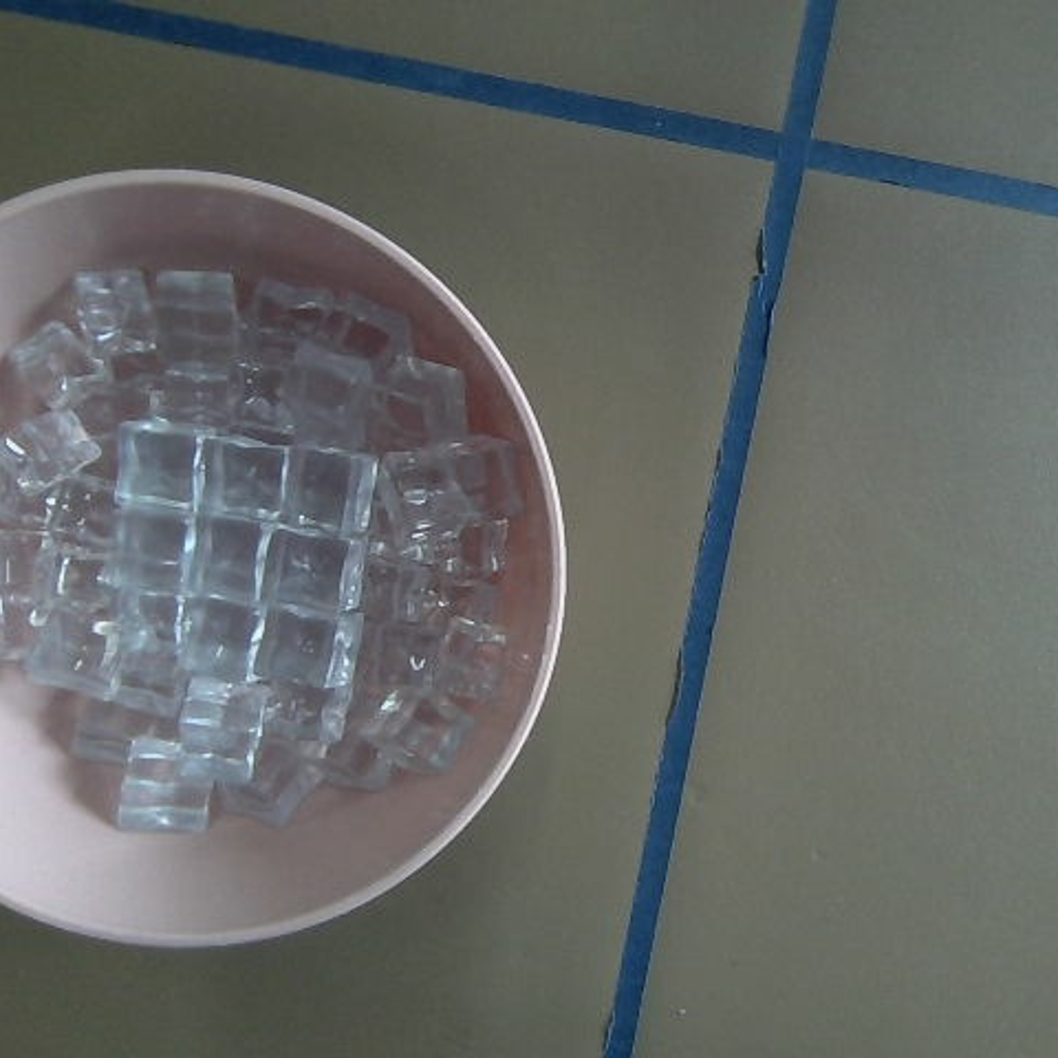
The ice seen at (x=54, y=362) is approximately 2.2 cm in width.
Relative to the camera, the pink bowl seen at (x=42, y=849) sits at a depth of 28.6 cm.
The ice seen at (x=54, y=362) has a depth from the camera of 30.4 cm.
